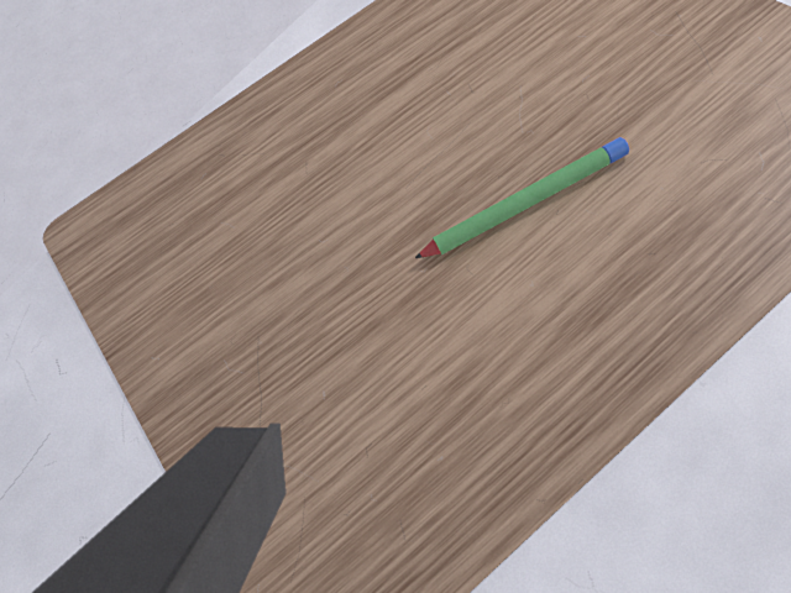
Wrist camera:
Query: In this image, how far are the gripper's fingertips from the pen? Report lengths in cm. Reply in plain English.
Result: From the end effector fingertips to the pen it is 24.7 cm.
Query: Distance from the jaw tips to the spot at pixel (674, 472) along the approach axis? Report lengths in cm. Reply in plain English.
Result: Counting only the direction the gripper points, the spot at pixel (674, 472) is ahead of the jaw tips by 14.4 cm.
Query: With respect to the gripper, is the spot at pixel (674, 472) located on the left or on the right? Reply in plain English.
Result: Compared with the jaws, the spot at pixel (674, 472) is off to the right.
Query: Up-down offset from the TCP line to the spot at pixel (674, 472), per the wrist camera? Report lengths in cm. Reply in plain English.
Result: In the tool frame, the up-or-down offset from the tool line to the spot at pixel (674, 472) is 8.8 cm down.
